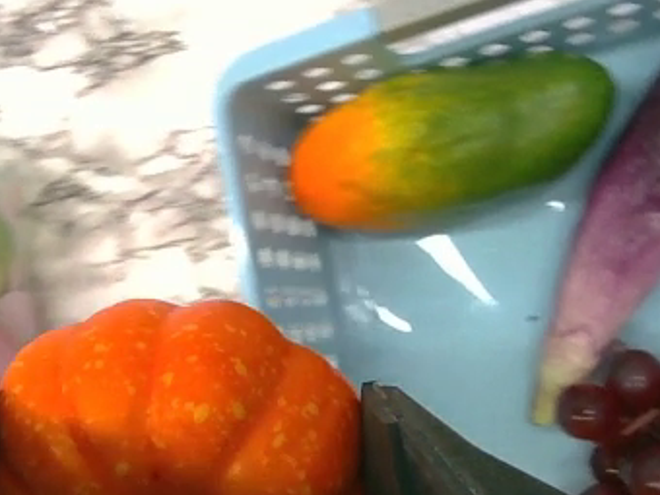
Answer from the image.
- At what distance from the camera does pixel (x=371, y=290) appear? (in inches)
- Looks like 13.5 inches.
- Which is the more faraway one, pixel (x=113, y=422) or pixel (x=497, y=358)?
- Pixel (x=497, y=358) is the farther one.
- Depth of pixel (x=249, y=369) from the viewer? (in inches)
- The camera is 5.1 inches from pixel (x=249, y=369).
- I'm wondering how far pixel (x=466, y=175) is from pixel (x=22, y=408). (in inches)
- ~7.7 inches
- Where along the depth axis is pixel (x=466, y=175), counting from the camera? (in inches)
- Looks like 11.1 inches.
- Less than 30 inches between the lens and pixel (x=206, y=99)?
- Yep.
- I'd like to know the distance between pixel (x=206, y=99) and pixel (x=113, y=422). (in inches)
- They're about 11.1 inches apart.
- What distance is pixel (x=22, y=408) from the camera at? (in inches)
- 4.8 inches.
